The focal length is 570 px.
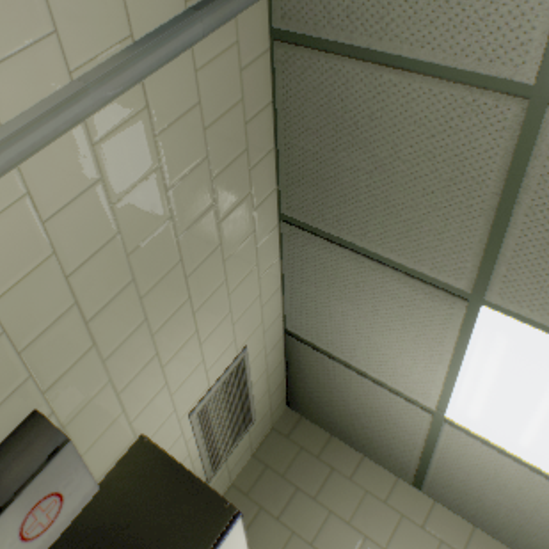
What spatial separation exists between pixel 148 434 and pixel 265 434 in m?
1.68

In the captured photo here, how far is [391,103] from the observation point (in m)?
2.11

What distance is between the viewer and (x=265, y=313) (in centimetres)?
337

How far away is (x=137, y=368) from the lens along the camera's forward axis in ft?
7.96

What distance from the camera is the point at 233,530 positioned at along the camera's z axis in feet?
7.96

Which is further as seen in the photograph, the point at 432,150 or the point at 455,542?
the point at 455,542

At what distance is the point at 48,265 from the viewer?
1713mm

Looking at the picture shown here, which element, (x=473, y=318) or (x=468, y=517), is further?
(x=468, y=517)

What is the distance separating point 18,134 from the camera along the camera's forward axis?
1.35 m

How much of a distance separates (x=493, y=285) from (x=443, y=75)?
3.02 feet

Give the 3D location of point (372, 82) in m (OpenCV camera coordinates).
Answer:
(0.35, -0.71, 2.09)

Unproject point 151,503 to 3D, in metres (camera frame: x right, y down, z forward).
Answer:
(-0.53, 0.94, 2.45)

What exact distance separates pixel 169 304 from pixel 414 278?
3.64 feet

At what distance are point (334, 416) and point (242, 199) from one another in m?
2.04

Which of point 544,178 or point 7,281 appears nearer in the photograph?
point 7,281

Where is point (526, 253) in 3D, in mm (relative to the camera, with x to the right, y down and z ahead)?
(911, -96, 2247)

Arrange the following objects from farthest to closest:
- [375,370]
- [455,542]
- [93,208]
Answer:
[455,542] > [375,370] > [93,208]

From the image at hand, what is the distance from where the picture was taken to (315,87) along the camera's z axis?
7.36 feet

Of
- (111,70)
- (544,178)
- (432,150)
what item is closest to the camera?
(111,70)

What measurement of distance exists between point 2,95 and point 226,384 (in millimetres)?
2276

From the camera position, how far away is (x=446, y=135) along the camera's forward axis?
2077 mm

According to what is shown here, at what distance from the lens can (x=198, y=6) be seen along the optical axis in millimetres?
1751

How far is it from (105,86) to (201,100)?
538 mm
